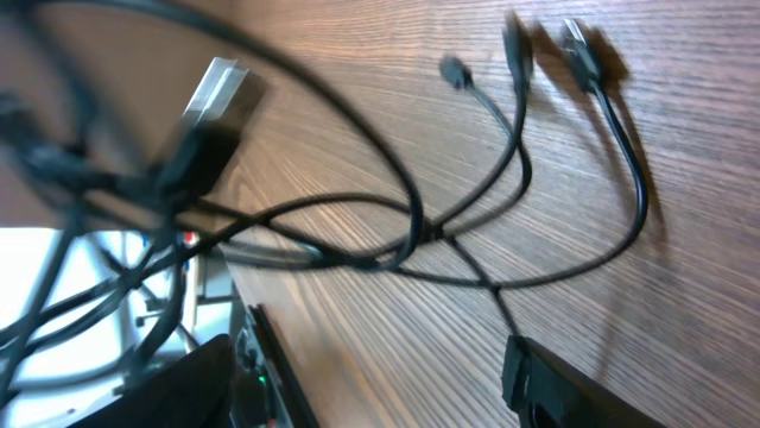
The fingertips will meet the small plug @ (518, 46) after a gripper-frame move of 6.7 cm to the right, 6.7 cm up and 12.8 cm forward.
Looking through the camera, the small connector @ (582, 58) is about 15.9 cm away.
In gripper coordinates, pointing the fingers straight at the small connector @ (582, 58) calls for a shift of 8.5 cm to the right and 6.3 cm up.
